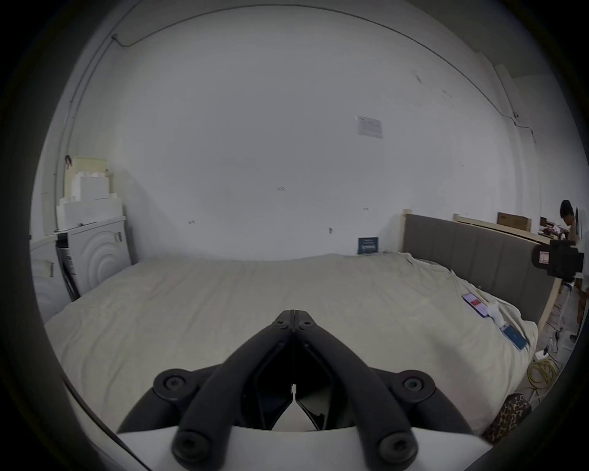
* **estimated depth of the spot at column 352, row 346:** 40.4 centimeters
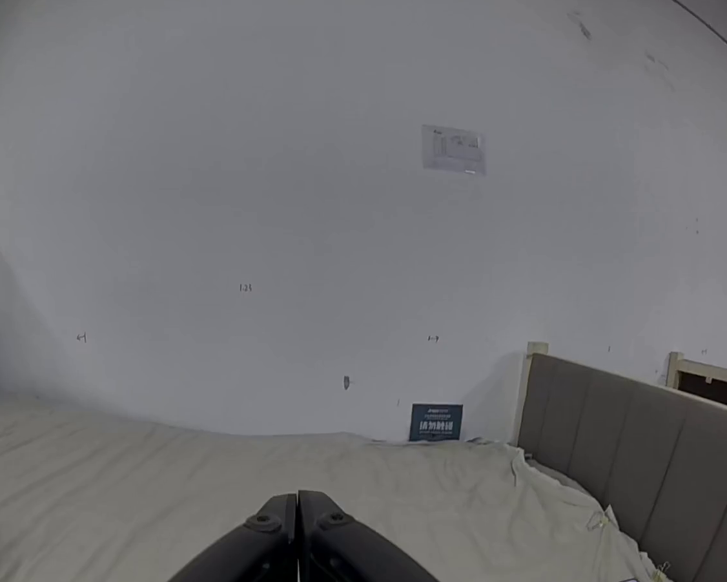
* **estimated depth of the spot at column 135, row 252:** 109.1 centimeters
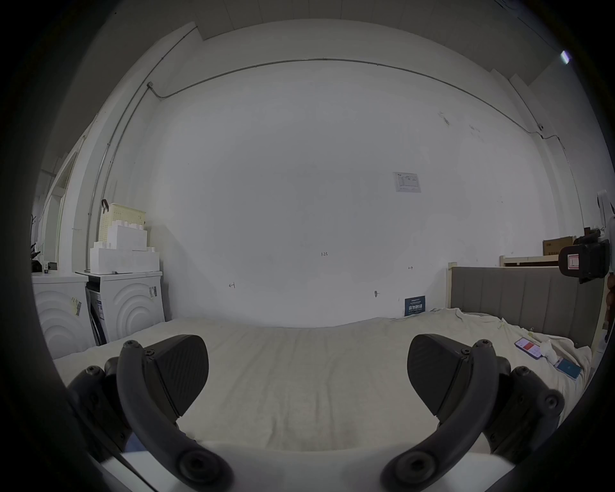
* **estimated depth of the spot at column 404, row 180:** 118.6 centimeters
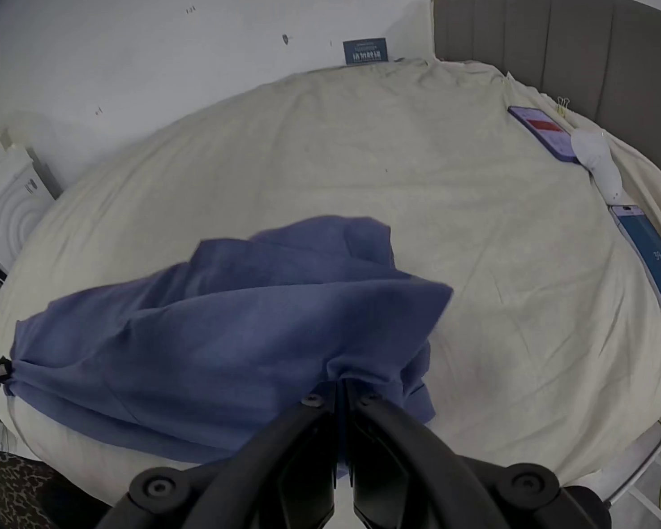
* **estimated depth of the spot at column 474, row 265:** 16.4 centimeters
